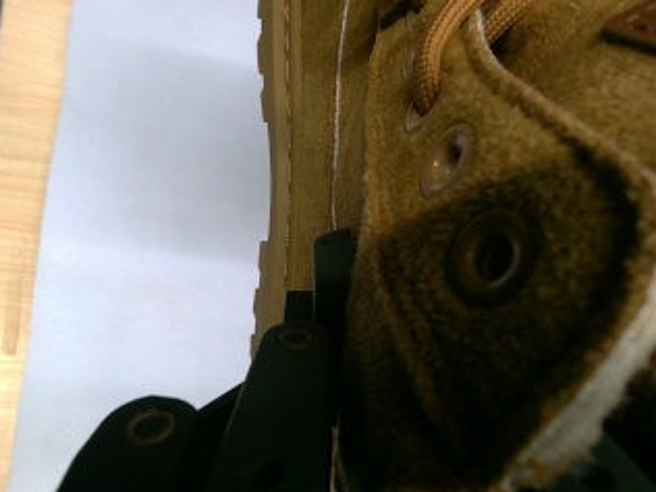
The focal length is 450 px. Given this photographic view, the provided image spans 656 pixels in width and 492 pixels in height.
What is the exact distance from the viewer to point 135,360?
329 millimetres

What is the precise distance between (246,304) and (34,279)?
0.153 metres

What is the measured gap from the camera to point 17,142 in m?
0.316

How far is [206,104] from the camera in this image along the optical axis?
1.099ft

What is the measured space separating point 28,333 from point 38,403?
0.051 meters

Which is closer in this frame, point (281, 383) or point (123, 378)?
point (281, 383)

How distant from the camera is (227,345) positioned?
34.5 cm

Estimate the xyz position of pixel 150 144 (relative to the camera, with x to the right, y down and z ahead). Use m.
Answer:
(-0.129, -0.074, 0.326)

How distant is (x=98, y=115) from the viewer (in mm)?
318

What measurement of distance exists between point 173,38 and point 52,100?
0.317ft

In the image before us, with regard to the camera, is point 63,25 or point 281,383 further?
point 63,25

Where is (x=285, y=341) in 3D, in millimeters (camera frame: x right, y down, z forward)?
(-8, 17, 80)

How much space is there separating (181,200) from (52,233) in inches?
3.56

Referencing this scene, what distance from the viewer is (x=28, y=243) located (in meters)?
0.321

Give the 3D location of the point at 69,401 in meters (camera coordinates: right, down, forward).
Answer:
(-0.185, 0.111, 0.319)

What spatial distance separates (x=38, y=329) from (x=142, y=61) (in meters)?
0.204

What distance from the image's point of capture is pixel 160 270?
0.331m

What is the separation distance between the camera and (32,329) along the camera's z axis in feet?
1.023

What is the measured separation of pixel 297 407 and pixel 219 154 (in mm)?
298

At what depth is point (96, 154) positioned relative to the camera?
318mm
